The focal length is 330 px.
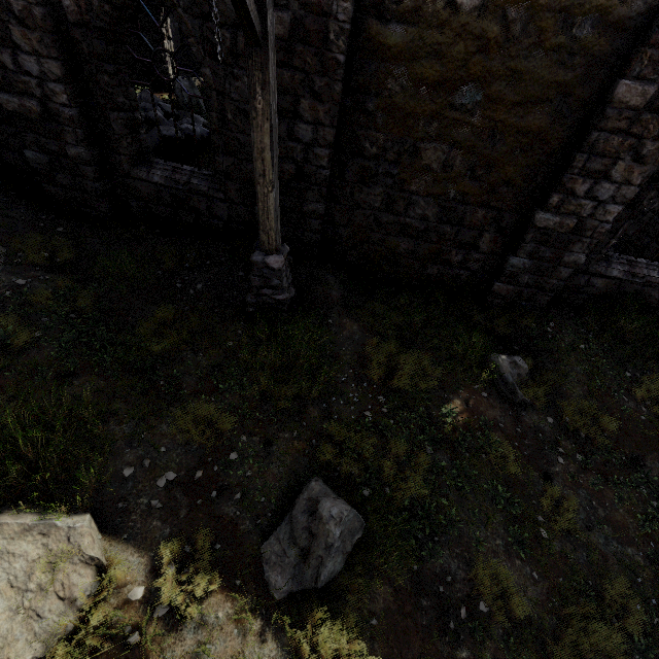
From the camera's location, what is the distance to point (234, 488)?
4.24 m

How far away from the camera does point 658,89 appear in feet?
15.5

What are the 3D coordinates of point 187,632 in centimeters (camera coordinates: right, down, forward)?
(-129, 277, 301)

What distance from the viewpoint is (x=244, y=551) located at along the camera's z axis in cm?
371

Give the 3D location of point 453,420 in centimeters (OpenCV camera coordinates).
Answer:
(217, 159, 575)

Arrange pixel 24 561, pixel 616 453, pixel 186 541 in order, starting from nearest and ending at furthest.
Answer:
pixel 24 561 → pixel 186 541 → pixel 616 453

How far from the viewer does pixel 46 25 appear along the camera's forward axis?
515 centimetres

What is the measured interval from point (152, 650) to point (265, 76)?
5.90m

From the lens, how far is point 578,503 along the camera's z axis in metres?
5.01

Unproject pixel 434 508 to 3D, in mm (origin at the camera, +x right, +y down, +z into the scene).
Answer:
(1453, 2484, 4582)

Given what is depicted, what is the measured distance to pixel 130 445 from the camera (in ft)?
13.2

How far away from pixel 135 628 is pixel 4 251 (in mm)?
6261

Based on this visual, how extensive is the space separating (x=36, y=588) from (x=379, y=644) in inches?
130

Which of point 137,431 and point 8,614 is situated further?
point 137,431

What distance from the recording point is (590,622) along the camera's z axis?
4.06 meters

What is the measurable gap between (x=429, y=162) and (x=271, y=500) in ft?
20.2

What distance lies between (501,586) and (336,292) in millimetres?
5198

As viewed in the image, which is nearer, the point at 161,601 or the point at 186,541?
the point at 161,601

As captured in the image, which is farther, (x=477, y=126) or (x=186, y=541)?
(x=477, y=126)

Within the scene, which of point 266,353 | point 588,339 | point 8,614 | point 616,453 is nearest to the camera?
point 8,614

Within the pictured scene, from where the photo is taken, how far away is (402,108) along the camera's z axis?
554 centimetres

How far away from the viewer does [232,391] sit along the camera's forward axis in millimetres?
5234

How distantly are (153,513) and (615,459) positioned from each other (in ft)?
23.7
